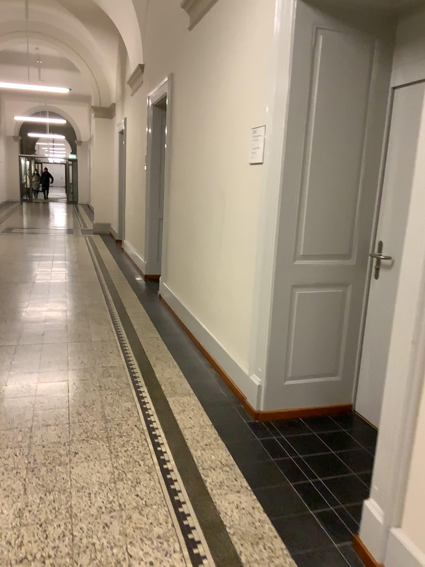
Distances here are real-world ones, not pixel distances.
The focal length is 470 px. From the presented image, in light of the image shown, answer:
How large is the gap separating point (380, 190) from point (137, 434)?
77.5 inches

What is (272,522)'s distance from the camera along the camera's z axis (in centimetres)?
198

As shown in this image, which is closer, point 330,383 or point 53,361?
point 330,383

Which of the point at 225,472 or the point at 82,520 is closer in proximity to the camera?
the point at 82,520

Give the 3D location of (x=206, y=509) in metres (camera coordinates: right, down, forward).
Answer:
(-0.02, 1.00, 2.03)

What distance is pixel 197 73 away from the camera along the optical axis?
4.25 metres

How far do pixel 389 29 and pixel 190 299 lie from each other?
276 centimetres

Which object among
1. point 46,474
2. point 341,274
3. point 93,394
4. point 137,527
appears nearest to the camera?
point 137,527

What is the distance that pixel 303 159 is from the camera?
2572mm

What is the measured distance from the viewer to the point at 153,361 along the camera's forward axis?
3.65m

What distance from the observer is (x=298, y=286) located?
2.72 m

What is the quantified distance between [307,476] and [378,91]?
209 cm

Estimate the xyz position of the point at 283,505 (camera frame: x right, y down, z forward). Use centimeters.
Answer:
(32, 101, 208)

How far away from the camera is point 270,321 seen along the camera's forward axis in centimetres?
272

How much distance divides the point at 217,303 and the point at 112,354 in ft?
3.04

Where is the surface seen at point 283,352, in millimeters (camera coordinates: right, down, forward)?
(425, 444, 2783)

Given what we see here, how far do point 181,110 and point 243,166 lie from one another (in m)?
1.99

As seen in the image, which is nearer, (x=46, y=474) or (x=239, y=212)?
(x=46, y=474)

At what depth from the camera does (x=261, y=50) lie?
2.81 metres

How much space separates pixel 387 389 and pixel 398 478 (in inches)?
12.0

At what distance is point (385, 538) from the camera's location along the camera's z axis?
1.72 meters

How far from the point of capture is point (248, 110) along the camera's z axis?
304 cm

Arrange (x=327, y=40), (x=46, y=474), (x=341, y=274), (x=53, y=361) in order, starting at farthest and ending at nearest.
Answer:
(x=53, y=361) → (x=341, y=274) → (x=327, y=40) → (x=46, y=474)
